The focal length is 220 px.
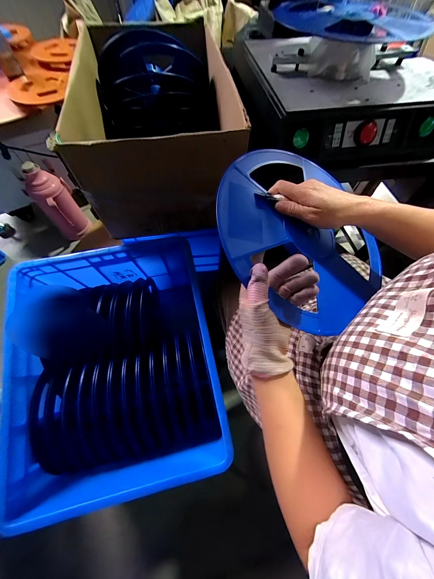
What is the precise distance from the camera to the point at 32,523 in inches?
16.74

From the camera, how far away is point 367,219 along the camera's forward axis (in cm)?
30.4

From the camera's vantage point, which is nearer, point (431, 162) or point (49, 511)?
point (49, 511)

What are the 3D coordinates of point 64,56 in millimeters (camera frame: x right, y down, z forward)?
(-791, -1205, 1120)

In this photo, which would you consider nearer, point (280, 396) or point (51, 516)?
point (280, 396)

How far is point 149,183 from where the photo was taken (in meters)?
0.477

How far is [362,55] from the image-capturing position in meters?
0.446

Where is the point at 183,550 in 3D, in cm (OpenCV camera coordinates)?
(-10.5, 81.9, 67.8)

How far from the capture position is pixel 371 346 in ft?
0.699

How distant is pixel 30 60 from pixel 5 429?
1.680 meters

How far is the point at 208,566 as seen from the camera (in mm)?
667

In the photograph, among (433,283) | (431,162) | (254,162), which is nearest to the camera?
(433,283)

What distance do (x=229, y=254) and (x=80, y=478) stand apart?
706 mm

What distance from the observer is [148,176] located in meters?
0.465

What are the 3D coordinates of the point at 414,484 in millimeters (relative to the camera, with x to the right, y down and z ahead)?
(128, 126, 140)

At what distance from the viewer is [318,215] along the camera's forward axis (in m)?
0.310

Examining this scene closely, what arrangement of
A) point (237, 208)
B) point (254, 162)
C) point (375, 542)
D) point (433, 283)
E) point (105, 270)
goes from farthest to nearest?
point (105, 270)
point (254, 162)
point (237, 208)
point (433, 283)
point (375, 542)

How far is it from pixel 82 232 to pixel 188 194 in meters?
1.003

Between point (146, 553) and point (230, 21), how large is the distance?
259.0cm

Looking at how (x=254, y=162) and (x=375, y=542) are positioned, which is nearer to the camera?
(x=375, y=542)

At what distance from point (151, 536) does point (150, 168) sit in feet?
3.510

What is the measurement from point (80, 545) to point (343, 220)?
3.614 feet

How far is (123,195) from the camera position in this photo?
1.649 feet
